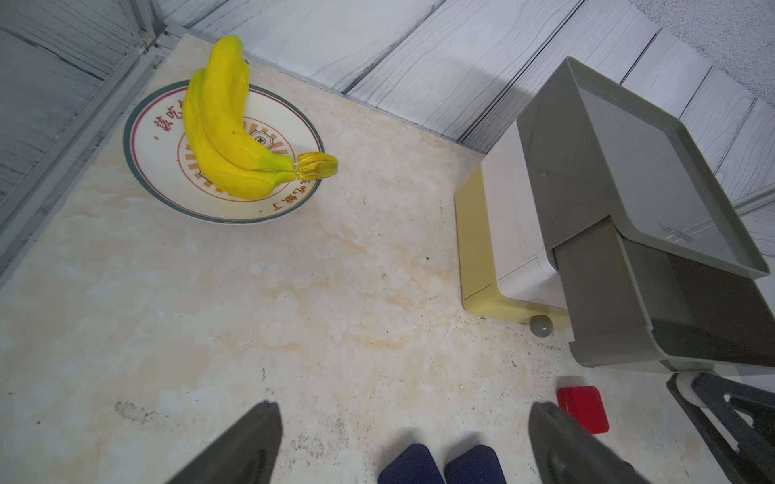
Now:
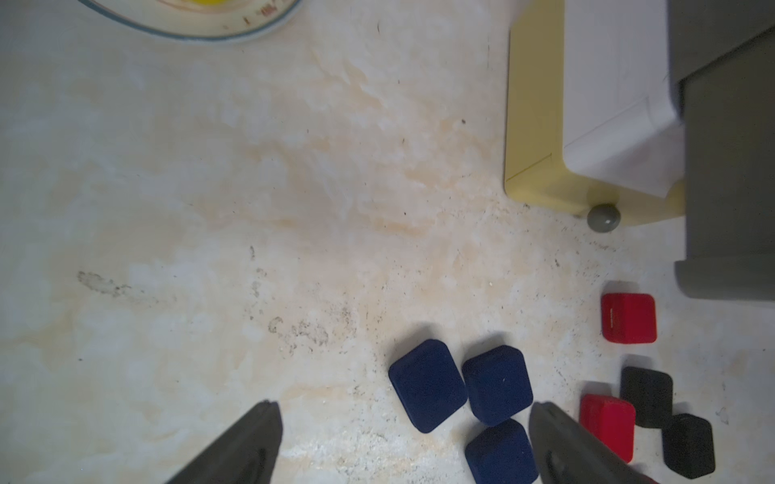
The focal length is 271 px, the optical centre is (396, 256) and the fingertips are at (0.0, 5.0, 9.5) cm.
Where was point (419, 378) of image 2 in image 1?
[406, 482]
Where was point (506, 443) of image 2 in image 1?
out of view
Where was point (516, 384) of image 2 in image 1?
[493, 483]
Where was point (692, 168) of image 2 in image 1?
[570, 303]
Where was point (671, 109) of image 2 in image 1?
[551, 266]
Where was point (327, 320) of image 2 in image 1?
[323, 432]
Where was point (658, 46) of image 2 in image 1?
[537, 228]
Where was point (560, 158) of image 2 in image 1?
[497, 288]
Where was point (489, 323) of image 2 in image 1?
[464, 424]
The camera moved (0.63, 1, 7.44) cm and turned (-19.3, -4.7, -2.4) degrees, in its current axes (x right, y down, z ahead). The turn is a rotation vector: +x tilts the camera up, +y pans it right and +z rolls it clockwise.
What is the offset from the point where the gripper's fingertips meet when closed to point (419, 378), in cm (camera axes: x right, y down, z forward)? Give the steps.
Same point in image 1: (406, 482)
Lens distortion: small, but non-square pixels can throw off triangulation
Estimated depth ≈ 22.4 cm
Right of the camera ≈ 1.9 cm
Down from the camera ≈ 9.4 cm
From the fingertips = (right, down, depth) - fingertips = (1.9, 9.4, 22.4) - (0.0, 5.0, 9.5) = (1.9, 4.4, 12.9) cm
Would closing now pinch that exact spot? no
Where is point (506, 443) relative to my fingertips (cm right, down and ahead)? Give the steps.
Same point in image 1: out of view, so can't triangulate
Estimated depth ≈ 24.7 cm
Right of the camera ≈ 9.9 cm
Down from the camera ≈ 15.9 cm
From the fingertips = (right, down, depth) - fingertips = (9.9, 15.9, 24.7) - (0.0, 5.0, 9.5) = (9.9, 10.9, 15.2) cm
Would closing now pinch that exact spot? no
